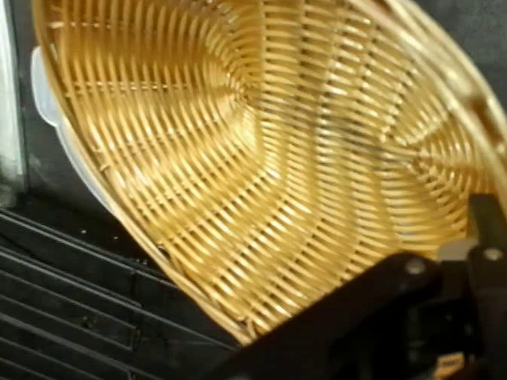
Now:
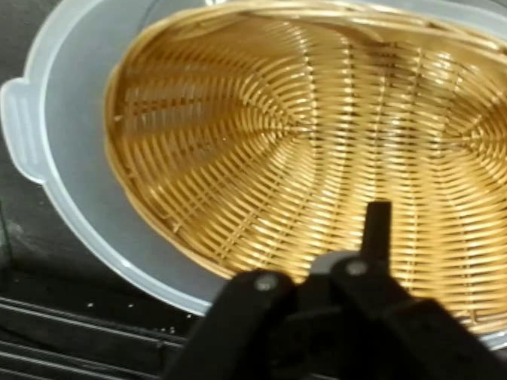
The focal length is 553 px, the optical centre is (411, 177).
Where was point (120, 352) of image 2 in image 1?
[103, 275]
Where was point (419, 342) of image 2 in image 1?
on the gripper
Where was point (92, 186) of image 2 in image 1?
hidden
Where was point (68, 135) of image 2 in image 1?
hidden
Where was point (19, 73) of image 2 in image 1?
hidden
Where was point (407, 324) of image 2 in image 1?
on the gripper
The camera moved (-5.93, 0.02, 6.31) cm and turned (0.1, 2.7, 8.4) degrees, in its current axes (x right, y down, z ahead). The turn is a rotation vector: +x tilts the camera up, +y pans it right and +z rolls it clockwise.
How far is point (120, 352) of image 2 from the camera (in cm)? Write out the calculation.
Match in image 1: (103, 275)
Lens distortion: small
With the camera's turn undone = (103, 275) rotated by (-0.1, -2.7, -8.4) degrees = (86, 326)
Disparity in x = 86 - 120 = -34 px
Pixels from centre = 86 - 411 = -325 px
Depth = (focal length * move right - pixels from centre * move ahead) / disparity = (553 * (-5.93) - (-325) * 6.31) / (-34) = (-3279.29 - (-2050.75)) / (-34) = -1228.54 / (-34) = 36.1 cm
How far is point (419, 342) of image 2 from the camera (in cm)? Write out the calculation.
Match in image 1: it moves with the camera, so can't triangulate
Estimated depth ≈ 9.0 cm
